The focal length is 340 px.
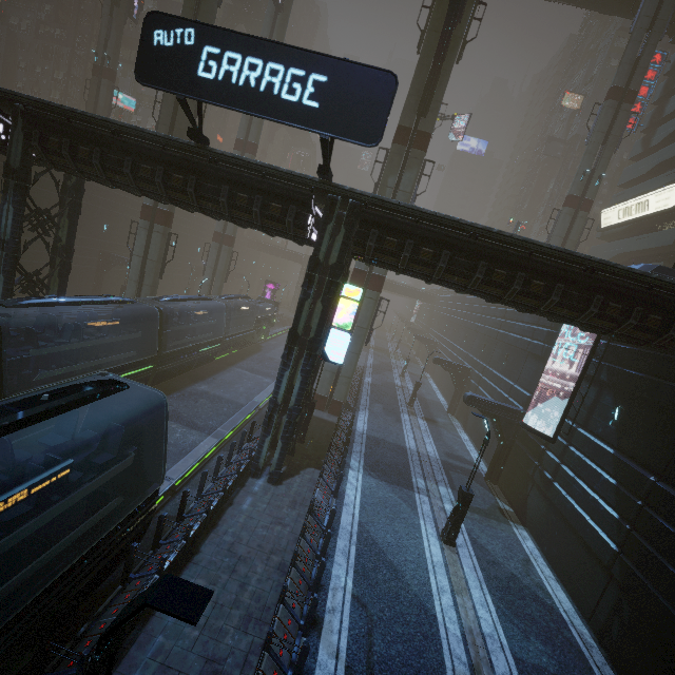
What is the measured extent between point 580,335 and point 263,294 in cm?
4268

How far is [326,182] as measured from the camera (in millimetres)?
11289

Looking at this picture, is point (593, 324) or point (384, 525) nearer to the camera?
point (593, 324)

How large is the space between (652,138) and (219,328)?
47653 millimetres

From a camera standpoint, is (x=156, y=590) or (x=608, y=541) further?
(x=608, y=541)

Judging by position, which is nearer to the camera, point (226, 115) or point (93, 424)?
point (93, 424)

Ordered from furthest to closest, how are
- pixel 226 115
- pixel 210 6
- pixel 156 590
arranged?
1. pixel 226 115
2. pixel 210 6
3. pixel 156 590

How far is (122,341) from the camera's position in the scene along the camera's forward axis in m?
17.6

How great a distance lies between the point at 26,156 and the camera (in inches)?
549

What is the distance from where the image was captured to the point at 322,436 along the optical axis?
20266 mm

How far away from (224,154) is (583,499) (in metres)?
19.2

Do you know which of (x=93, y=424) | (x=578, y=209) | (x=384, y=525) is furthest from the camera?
(x=578, y=209)

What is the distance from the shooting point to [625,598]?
1109 cm

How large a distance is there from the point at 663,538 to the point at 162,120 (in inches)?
1279

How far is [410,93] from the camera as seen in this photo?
2048cm

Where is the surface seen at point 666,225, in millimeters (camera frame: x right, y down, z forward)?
(30770, -10520, 31609)

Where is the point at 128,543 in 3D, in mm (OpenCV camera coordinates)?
(-5515, 5432, 8891)

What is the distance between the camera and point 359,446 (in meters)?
20.4

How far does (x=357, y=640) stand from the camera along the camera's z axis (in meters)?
9.17

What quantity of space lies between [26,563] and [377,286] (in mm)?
19466

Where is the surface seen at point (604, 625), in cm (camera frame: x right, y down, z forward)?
(911, 983, 1150)

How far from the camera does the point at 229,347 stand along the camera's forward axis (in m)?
29.5

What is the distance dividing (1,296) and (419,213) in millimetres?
18107
